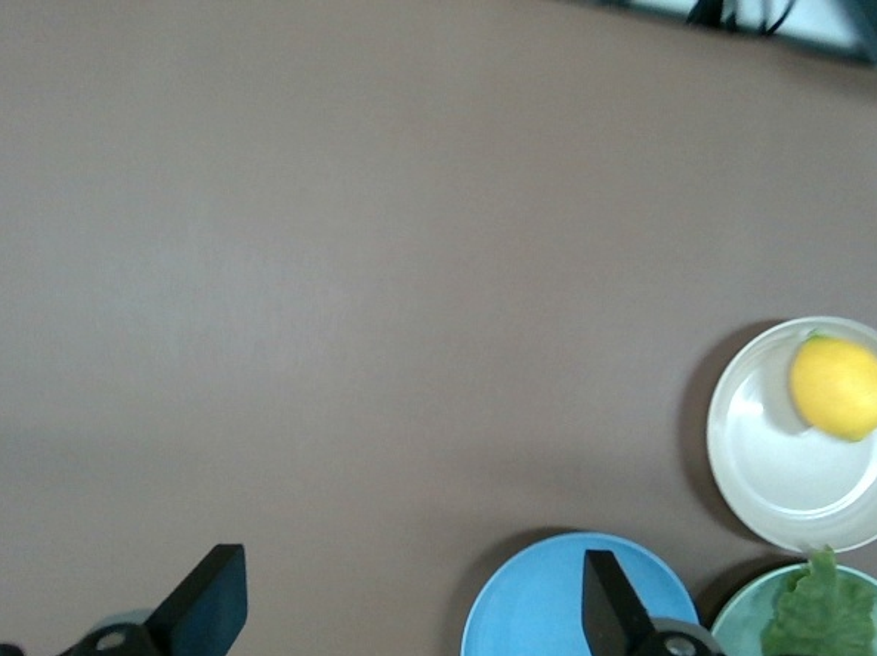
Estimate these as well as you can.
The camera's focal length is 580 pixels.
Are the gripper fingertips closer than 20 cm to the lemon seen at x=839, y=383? no
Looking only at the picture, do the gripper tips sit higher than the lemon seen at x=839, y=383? no
